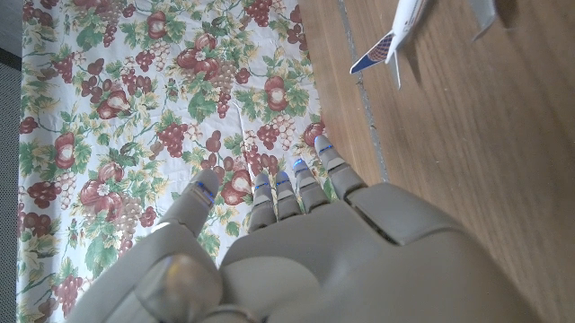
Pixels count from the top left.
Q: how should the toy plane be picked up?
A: grip it gently around the body rather than by the thin wings or tail, since those could bend or snap.
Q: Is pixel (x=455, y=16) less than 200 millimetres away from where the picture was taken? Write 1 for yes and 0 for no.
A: 1
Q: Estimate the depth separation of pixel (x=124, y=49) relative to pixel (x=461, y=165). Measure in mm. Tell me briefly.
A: It's 447 millimetres deeper.
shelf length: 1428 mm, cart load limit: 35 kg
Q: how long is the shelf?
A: the shelf is 1428 mm long.
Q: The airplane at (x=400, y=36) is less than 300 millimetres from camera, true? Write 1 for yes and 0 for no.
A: 1
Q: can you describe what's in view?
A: a grey robotic hand with blue marks on its fingers is stretched out over a table. a white cloth printed with red fruit and green leaves covers part of it, and the rest is bare brown wood. part of a toy plane shows near the top edge.
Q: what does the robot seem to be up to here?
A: it looks like the hand is reaching out over the table, though it isn't holding anything yet.
